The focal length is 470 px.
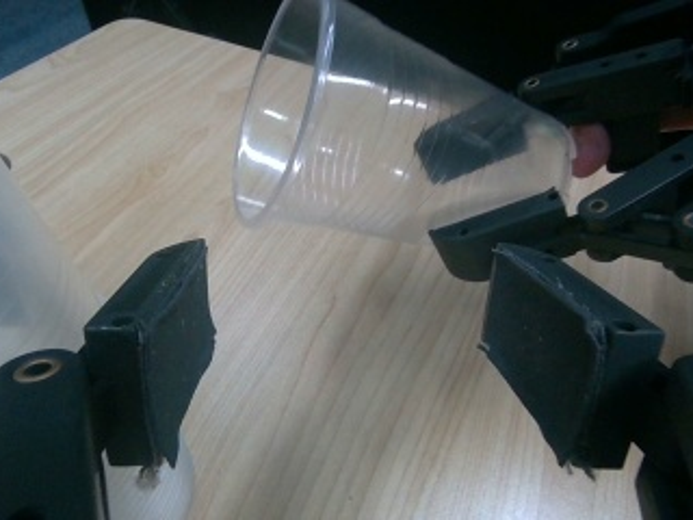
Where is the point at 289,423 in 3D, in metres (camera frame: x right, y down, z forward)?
(-0.026, 0.073, 0.209)

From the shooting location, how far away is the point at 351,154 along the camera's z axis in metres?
0.120

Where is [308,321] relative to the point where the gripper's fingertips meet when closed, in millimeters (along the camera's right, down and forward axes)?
(-20, 25, 132)

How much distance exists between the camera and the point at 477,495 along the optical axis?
19.8 cm

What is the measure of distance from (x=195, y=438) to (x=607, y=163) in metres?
0.203

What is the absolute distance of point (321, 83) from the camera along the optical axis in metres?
0.108

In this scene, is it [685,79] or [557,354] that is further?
[685,79]

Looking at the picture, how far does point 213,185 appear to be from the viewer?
30.8 centimetres

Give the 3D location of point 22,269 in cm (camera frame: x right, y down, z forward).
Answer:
(-5.8, 0.2, 7.9)

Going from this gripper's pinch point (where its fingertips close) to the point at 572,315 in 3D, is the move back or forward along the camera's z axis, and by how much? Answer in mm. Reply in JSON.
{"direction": "back", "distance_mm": 38}

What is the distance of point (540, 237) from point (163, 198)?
23.4 cm

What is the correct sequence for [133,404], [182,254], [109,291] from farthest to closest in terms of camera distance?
1. [109,291]
2. [182,254]
3. [133,404]

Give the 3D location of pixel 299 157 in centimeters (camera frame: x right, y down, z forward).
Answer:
(-1.2, -2.5, 11.4)

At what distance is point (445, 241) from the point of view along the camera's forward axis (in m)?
0.151

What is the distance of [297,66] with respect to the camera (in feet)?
0.493

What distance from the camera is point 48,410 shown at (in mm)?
57

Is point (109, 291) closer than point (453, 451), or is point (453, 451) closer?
point (453, 451)

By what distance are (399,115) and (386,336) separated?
5.68 inches

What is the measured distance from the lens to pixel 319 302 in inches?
10.01

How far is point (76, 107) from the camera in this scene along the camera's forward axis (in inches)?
13.98

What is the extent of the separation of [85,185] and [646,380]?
32.0 cm

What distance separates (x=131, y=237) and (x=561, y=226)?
0.760 ft

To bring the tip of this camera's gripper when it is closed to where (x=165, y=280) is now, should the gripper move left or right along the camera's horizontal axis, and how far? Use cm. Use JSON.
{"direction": "left", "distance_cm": 3.2}

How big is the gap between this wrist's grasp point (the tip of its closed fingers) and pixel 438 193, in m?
0.046

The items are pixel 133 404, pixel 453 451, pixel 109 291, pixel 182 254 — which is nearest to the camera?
pixel 133 404

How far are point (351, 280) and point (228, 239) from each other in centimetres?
7.8

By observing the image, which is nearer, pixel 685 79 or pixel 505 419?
pixel 685 79
